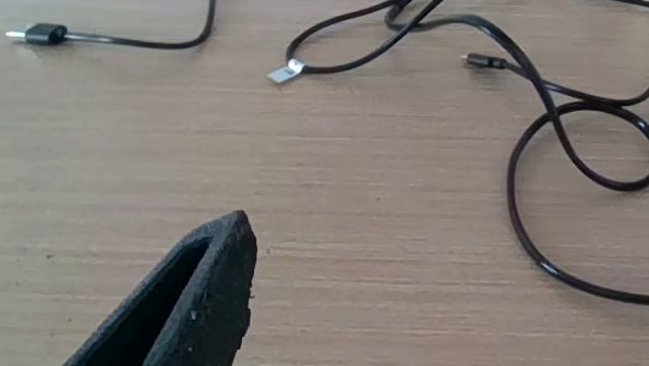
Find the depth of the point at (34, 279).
About 34.2 cm.

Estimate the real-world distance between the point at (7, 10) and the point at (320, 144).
About 23.1 cm.

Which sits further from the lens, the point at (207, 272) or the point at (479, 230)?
The point at (479, 230).

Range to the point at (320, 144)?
About 38.2 cm.

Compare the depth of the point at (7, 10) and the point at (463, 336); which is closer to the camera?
The point at (463, 336).

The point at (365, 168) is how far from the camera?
About 36.4 cm.

